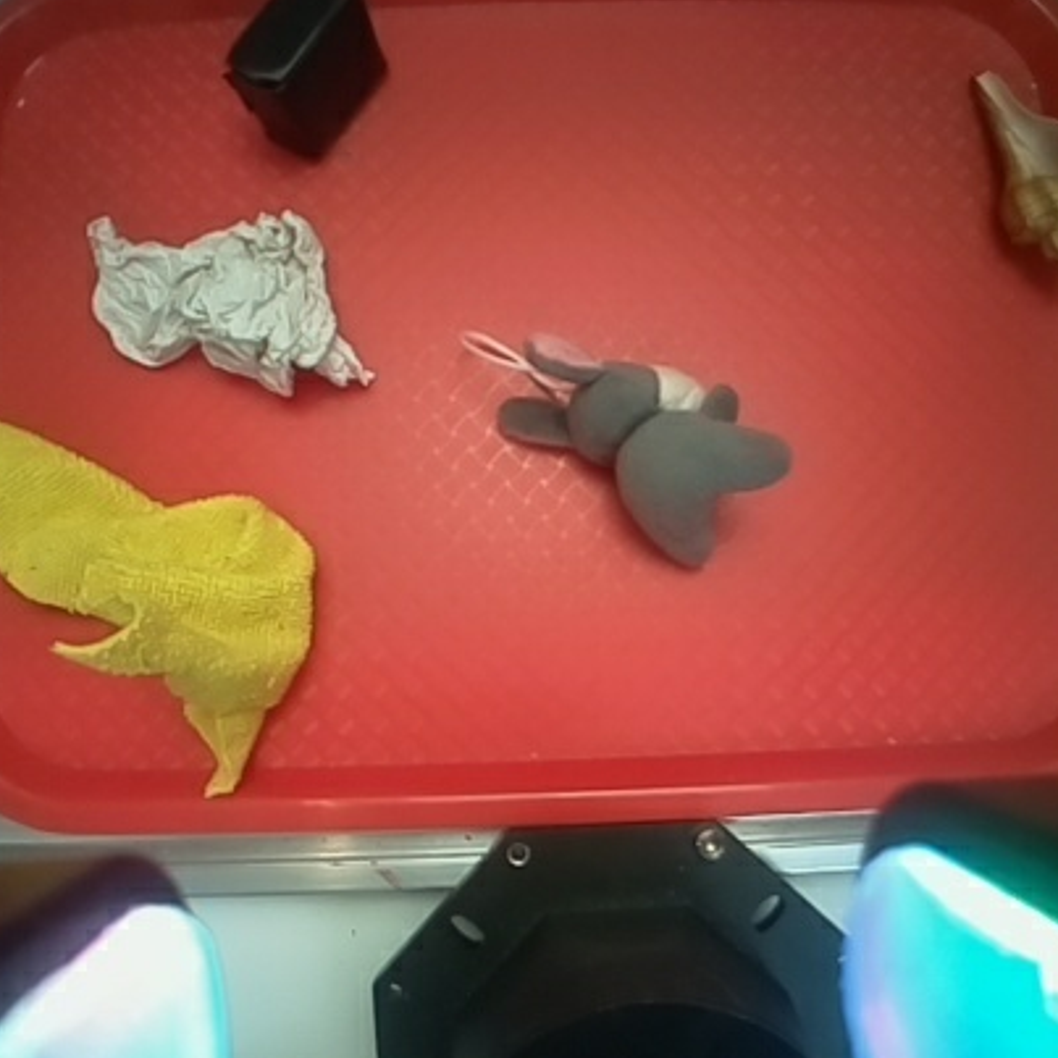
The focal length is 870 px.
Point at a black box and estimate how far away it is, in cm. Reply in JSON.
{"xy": [305, 53], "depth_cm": 25.0}
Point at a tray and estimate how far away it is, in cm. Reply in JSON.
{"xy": [907, 308], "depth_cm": 29.1}
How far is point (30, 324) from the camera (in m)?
0.28
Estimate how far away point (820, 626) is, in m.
0.28
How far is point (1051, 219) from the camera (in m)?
0.27
